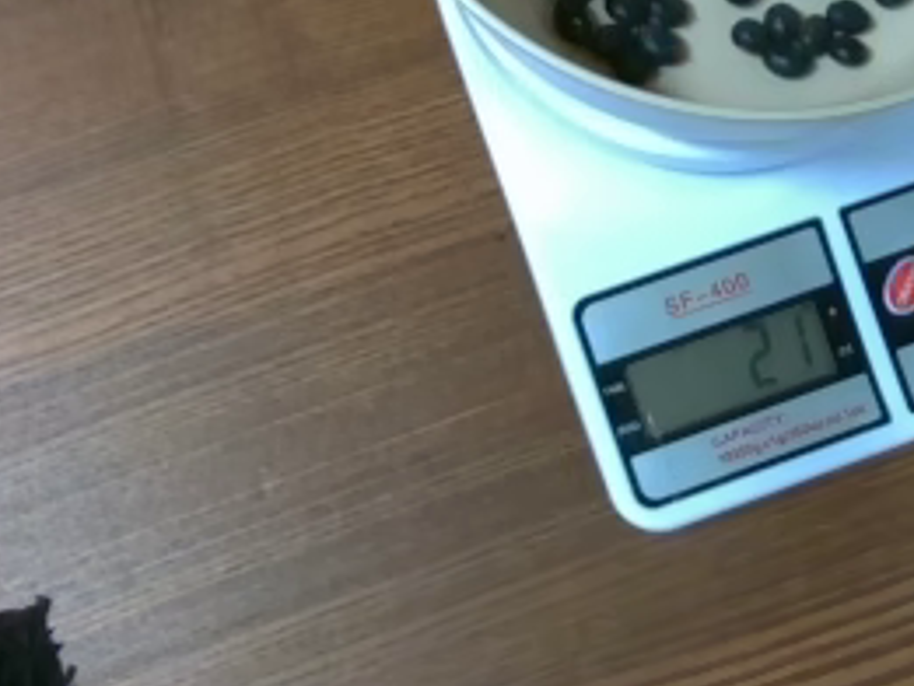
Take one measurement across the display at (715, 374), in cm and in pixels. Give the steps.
Actual size ≈ 5.0 cm
Opposite edges: (639, 402), (823, 335)
Apparent size = √((823 − 639)² + (402 − 335)²) = 196 px
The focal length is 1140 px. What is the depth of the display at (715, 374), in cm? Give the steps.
Depth = focal length × actual size / apparent size = 1140 × 5.0 / 196 = 29.1 cm
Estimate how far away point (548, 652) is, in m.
0.294
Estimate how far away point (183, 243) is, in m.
0.310
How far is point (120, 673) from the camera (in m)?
0.291
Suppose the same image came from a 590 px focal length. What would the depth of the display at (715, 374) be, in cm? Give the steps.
Depth = focal length × actual size / apparent size = 590 × 5.0 / 196 = 15.1 cm
